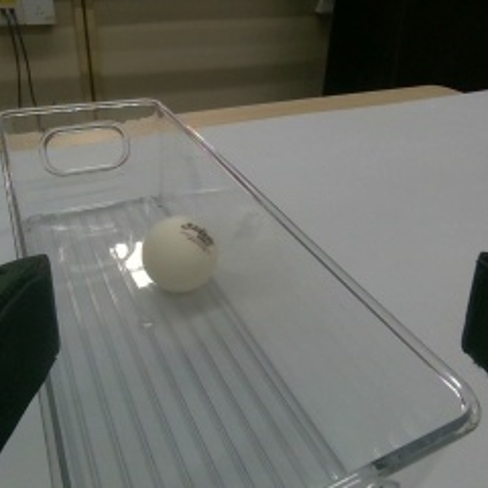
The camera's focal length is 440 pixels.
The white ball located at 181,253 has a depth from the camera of 22.1 cm.
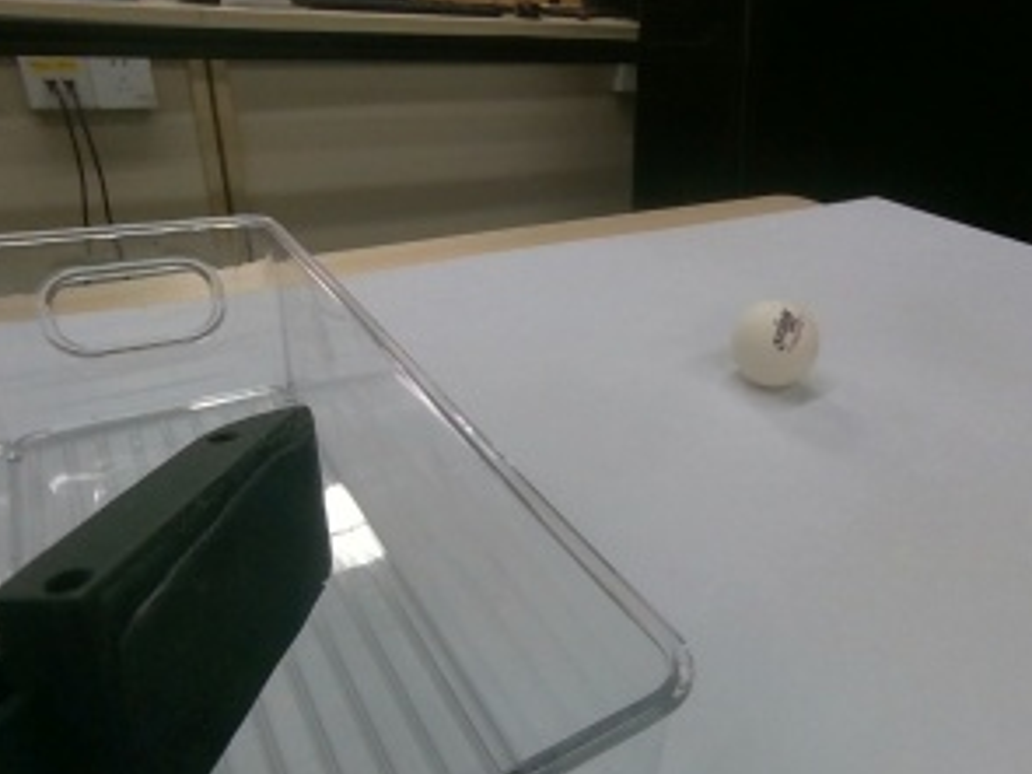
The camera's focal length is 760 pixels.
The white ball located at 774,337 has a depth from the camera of 32.9 cm.
